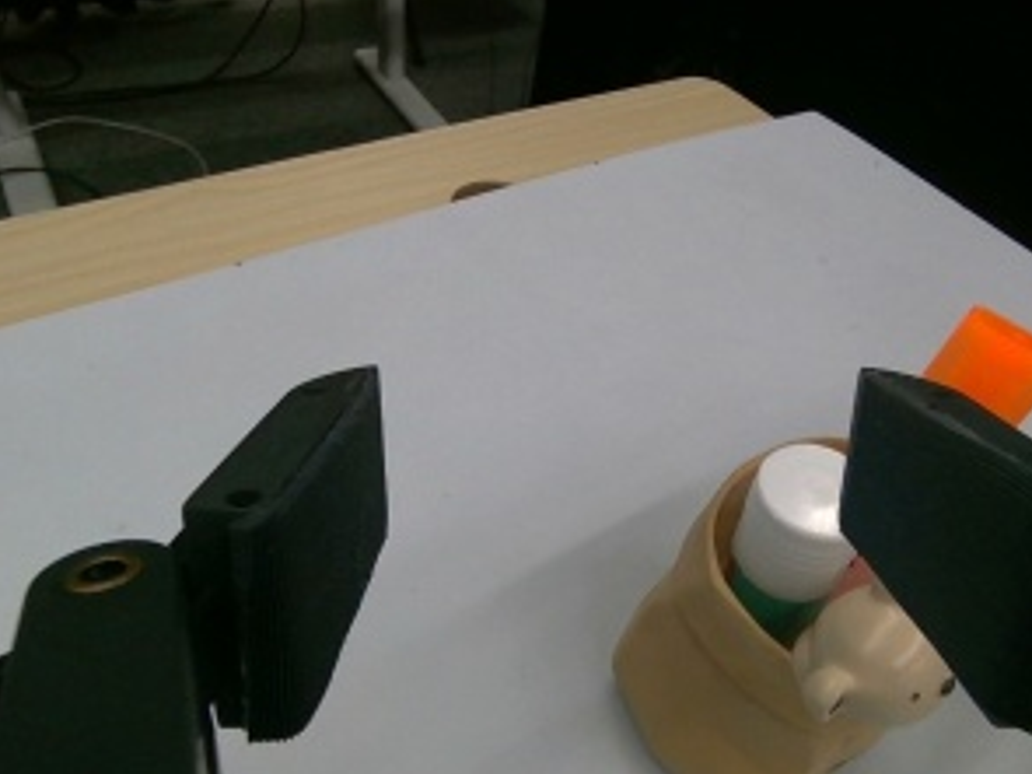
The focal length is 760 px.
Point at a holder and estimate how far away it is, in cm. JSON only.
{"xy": [732, 695], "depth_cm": 17.9}
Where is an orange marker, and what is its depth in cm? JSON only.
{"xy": [995, 362], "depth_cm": 16.8}
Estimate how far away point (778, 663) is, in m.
0.16
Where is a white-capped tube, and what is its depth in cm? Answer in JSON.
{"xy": [795, 506], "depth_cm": 15.7}
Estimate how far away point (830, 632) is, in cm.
15.0
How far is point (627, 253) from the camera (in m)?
0.38
